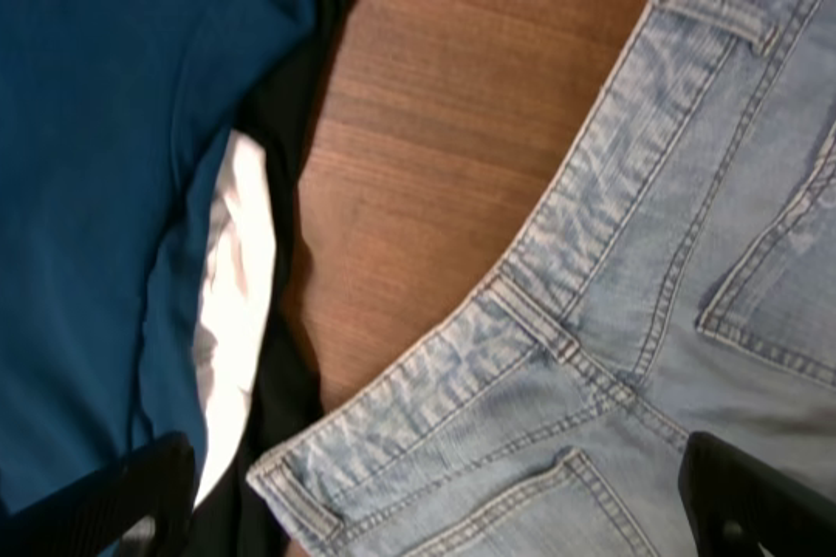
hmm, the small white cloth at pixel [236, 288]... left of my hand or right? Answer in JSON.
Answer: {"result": "left"}
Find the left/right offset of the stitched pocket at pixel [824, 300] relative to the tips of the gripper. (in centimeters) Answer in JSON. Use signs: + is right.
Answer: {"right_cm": 18.8}
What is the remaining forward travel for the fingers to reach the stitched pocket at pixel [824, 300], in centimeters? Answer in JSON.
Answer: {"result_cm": 14.5}
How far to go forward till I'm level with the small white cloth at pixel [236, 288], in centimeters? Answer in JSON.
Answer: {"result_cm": 14.1}
